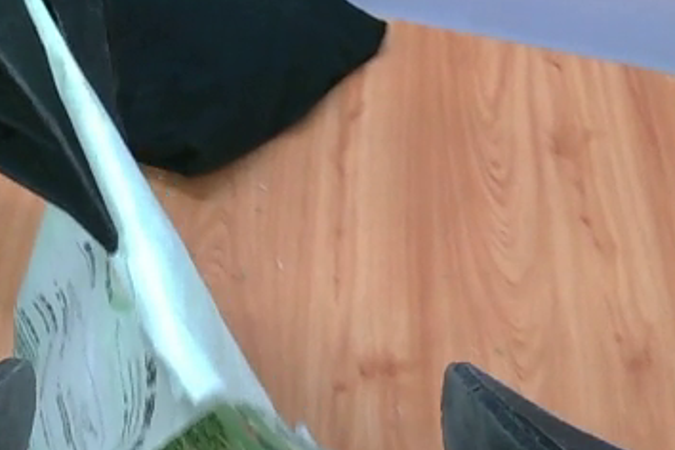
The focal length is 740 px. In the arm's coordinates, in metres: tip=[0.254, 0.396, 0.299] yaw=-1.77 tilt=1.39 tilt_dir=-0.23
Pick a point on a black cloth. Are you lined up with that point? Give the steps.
Black cloth: pixel (227, 44)
Where the gripper would land, going straight down: (232, 386)
Error right in the image ≈ 0.020 m
Error up in the image ≈ 0.344 m
Image right, in the arm's axes = (cos(yaw), sin(yaw)) = (cos(-1.77), sin(-1.77)) = (-0.198, -0.980)
Image up, in the arm's axes = (-sin(yaw), cos(yaw)) = (0.980, -0.198)
Move = error right · image right + error up · image up = 0.020 · (-0.198, -0.980) + 0.344 · (0.980, -0.198) = (0.333, -0.088) m
New position = tip + move = (0.254, 0.396) + (0.333, -0.088) = (0.587, 0.308) m
Length of the move = √(0.333² + (-0.088)²) = 0.344 m
Lined up (within 0.02 m)? 0.344 ≥ 0.02, so no
